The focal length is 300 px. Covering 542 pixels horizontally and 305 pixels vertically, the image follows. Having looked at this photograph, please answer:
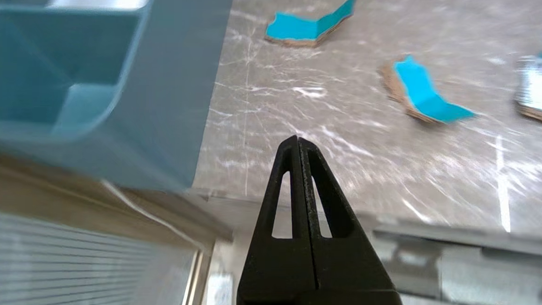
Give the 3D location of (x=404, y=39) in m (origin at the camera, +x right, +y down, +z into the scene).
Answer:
(0.174, -0.147, 0.397)

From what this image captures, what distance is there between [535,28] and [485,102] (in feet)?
0.460

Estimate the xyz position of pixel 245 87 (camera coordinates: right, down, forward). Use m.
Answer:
(-0.032, -0.081, 0.380)

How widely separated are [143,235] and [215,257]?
50.0 cm

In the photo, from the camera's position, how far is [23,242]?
0.375 meters

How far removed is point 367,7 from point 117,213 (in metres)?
0.524

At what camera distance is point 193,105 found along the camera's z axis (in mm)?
313

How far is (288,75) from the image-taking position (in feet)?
1.260

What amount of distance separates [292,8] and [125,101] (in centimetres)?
31.8

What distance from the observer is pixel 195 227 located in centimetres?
76.4

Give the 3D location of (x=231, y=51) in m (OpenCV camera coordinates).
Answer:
(-0.053, -0.133, 0.403)

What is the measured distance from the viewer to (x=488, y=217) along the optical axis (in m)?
0.305

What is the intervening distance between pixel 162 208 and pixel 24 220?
0.214 metres

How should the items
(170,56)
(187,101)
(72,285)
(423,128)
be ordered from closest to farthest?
(170,56), (187,101), (423,128), (72,285)

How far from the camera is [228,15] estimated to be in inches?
16.63

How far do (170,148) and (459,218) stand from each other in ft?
0.957

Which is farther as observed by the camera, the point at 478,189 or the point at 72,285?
the point at 72,285

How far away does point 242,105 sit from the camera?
0.369 m

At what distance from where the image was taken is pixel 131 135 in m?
0.204

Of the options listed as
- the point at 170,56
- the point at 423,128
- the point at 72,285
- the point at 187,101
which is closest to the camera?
the point at 170,56

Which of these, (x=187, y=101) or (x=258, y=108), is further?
(x=258, y=108)

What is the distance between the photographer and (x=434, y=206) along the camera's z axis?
31.2cm

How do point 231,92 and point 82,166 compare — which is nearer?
point 82,166
